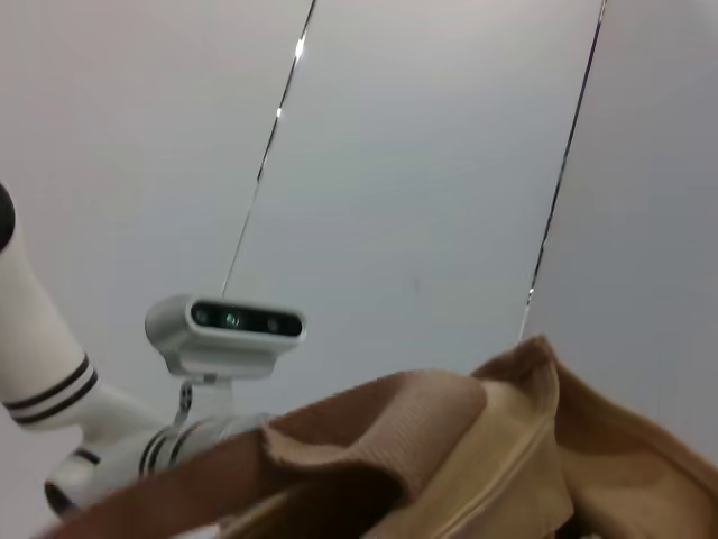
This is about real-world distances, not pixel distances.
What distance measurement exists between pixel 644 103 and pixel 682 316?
0.295m

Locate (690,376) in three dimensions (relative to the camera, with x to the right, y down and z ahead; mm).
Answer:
(327, 107, 692)

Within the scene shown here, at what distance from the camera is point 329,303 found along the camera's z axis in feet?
2.884

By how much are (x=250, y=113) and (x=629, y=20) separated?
0.536m

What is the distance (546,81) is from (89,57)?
0.614 meters

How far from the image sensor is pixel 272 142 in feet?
2.853

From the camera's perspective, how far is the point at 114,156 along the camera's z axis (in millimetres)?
815

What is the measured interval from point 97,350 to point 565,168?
670mm

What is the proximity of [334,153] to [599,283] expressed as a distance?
37.4 centimetres

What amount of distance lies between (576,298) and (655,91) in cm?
27.3

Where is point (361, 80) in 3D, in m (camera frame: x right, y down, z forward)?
(-0.006, -0.255, 0.909)

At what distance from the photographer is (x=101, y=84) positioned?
32.12 inches

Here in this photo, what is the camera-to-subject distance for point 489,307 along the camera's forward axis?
94.4cm

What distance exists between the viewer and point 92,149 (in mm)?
808

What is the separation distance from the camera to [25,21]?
793mm

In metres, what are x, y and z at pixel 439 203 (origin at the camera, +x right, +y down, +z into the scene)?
(0.100, -0.092, 0.930)

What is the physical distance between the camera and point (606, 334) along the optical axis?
81.1 cm

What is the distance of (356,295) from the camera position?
0.889 m
